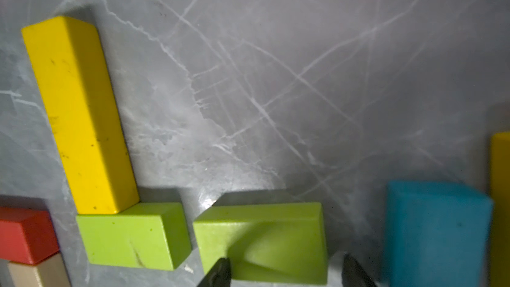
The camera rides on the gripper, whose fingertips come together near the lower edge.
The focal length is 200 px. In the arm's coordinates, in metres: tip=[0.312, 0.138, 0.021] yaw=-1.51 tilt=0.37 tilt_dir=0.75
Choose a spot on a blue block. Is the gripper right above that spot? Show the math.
Blue block: at (434, 243)
Where the gripper would land: (277, 270)
Offset right in the image ≈ 0.059 m
Offset up in the image ≈ 0.024 m
Image right, in the arm's axes = (cos(yaw), sin(yaw)) = (cos(-1.51), sin(-1.51)) = (0.061, -0.998)
Image up, in the arm's axes = (-sin(yaw), cos(yaw)) = (0.998, 0.061)
Move = offset right × image right + offset up × image up = 0.059 × (0.061, -0.998) + 0.024 × (0.998, 0.061) = (0.028, -0.057) m
Goal = tip + move = (0.312, 0.138) + (0.028, -0.057) = (0.340, 0.081) m
Length of the move = √(0.028² + (-0.057)²) = 0.064 m
Lined up (within 0.02 m)? 0.064 ≥ 0.02, so no
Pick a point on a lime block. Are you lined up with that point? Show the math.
Lime block: at (130, 237)
Where the gripper would land: (277, 270)
Offset right in the image ≈ -0.081 m
Offset up in the image ≈ 0.005 m
Image right, in the arm's axes = (cos(yaw), sin(yaw)) = (cos(-1.51), sin(-1.51)) = (0.061, -0.998)
Image up, in the arm's axes = (-sin(yaw), cos(yaw)) = (0.998, 0.061)
Move = offset right × image right + offset up × image up = -0.081 × (0.061, -0.998) + 0.005 × (0.998, 0.061) = (0.000, 0.081) m
Goal = tip + move = (0.312, 0.138) + (0.000, 0.081) = (0.312, 0.219) m
Length of the move = √(0.000² + 0.081²) = 0.081 m
Lined up (within 0.02 m)? 0.081 ≥ 0.02, so no
